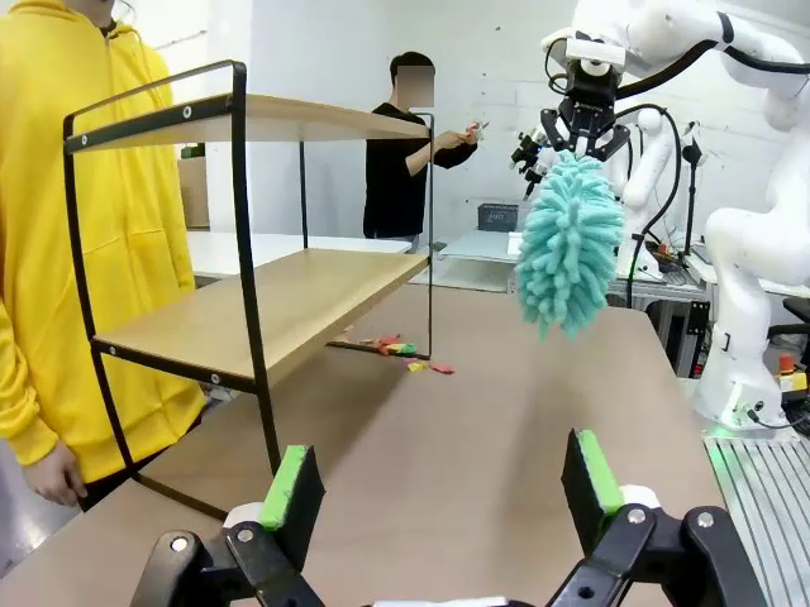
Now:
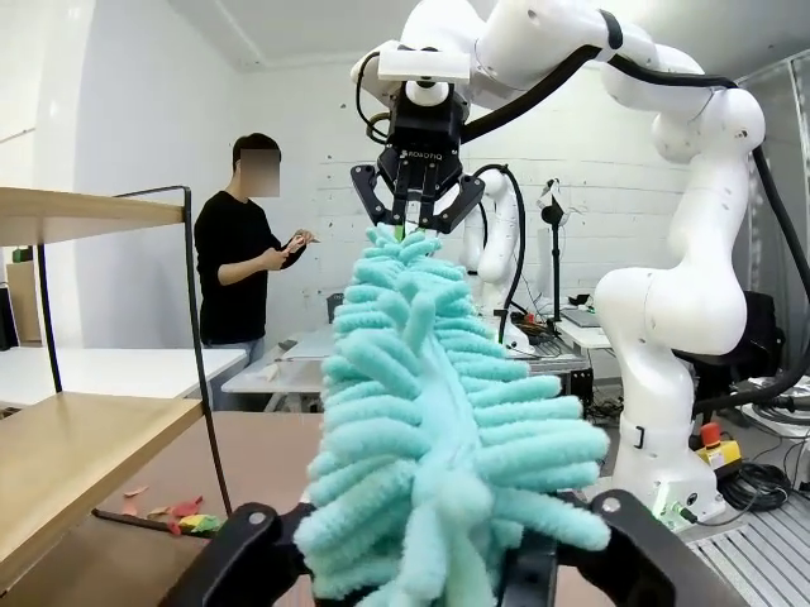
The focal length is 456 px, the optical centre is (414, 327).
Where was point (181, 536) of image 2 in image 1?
[388, 355]
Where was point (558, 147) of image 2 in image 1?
[704, 89]
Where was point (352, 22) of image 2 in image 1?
out of view
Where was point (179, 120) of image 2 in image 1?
[342, 35]
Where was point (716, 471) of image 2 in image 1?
[785, 393]
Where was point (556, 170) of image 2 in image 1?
[700, 111]
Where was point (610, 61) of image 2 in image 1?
[725, 50]
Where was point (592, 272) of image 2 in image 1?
hidden
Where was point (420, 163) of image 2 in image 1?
[588, 112]
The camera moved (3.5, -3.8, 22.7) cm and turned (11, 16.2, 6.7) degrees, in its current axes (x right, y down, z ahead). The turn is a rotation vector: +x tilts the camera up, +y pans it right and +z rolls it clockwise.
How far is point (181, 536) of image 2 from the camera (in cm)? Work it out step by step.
Match in image 1: (388, 355)
Lens distortion: too large to triangulate
Estimated depth ≈ 42.4 cm
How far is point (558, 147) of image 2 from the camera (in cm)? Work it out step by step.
Match in image 1: (704, 89)
Lens distortion: too large to triangulate
Estimated depth ≈ 305.8 cm
